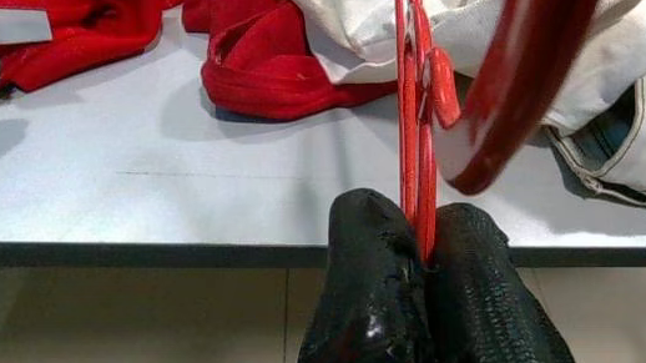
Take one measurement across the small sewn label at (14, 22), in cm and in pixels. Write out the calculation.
True size ~ 1.6 cm
Edge pixels: (14, 9), (14, 43)
Apparent size = 43 - 9 = 34 px
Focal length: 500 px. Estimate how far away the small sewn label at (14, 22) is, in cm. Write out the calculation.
Distance from the camera = focal length * true size / apparent size = 500 * 1.6 / 34 = 23.5 cm
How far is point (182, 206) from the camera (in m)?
0.222
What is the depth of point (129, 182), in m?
0.226
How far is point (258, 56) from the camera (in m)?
0.278
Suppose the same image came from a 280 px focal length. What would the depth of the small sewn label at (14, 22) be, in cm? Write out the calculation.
Distance from the camera = focal length * true size / apparent size = 280 * 1.6 / 34 = 13.2 cm
